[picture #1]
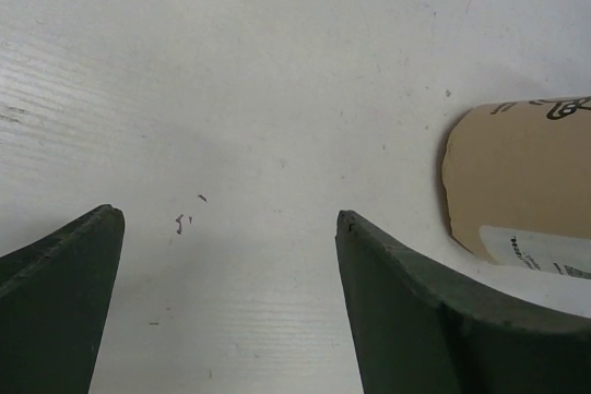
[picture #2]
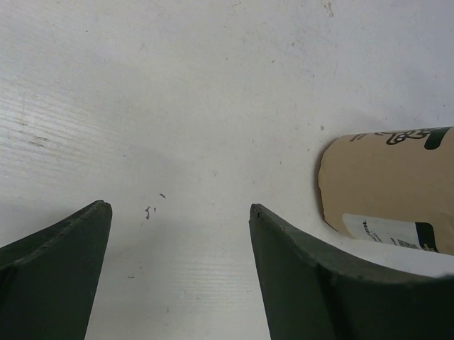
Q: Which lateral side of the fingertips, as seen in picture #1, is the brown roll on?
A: right
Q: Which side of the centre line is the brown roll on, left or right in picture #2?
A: right
